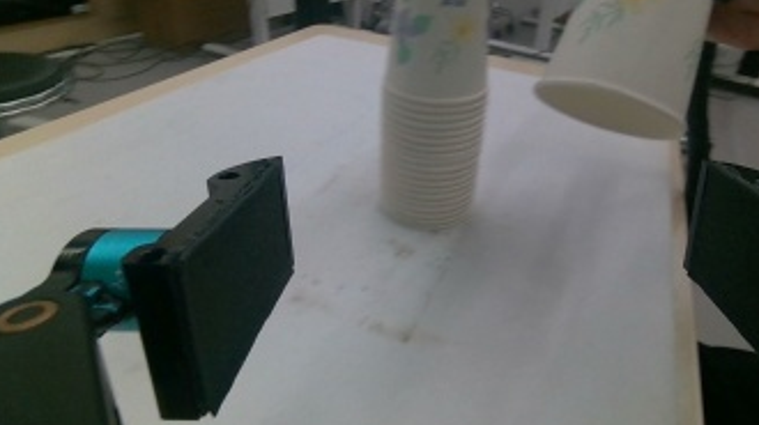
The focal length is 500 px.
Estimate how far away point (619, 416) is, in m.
0.242
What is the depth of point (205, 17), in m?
2.440
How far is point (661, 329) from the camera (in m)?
0.296
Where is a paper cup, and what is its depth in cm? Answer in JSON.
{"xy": [442, 1], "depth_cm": 28.8}
